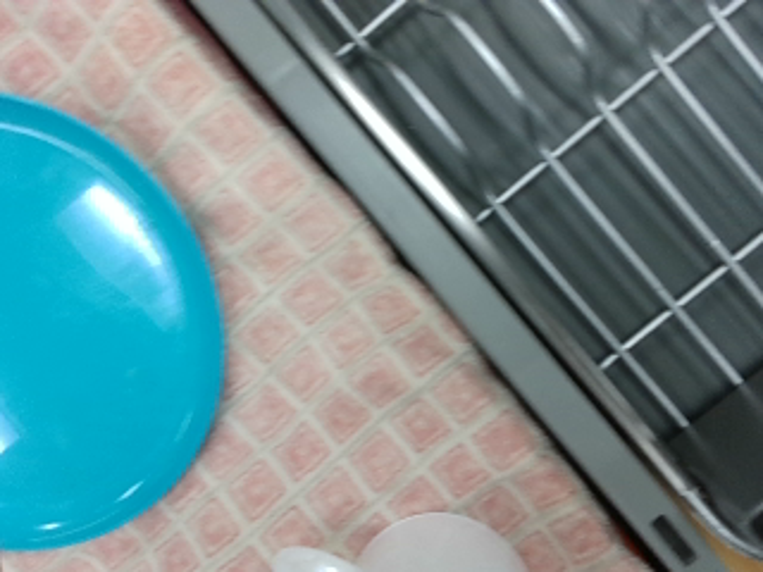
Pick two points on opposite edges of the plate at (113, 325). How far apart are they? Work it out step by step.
Physical span ~ 14.6 cm
Opposite edges: (110, 144), (110, 530)
Span in the image = 530 - 144 = 386 px
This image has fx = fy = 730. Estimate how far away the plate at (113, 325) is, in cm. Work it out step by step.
Distance = focal length * physical span / span in the image = 730 * 14.6 / 386 = 27.6 cm
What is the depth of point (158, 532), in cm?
28.9
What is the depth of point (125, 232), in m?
0.272
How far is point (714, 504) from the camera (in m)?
0.251
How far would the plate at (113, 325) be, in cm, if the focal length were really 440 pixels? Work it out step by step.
Distance = focal length * physical span / span in the image = 440 * 14.6 / 386 = 16.6 cm
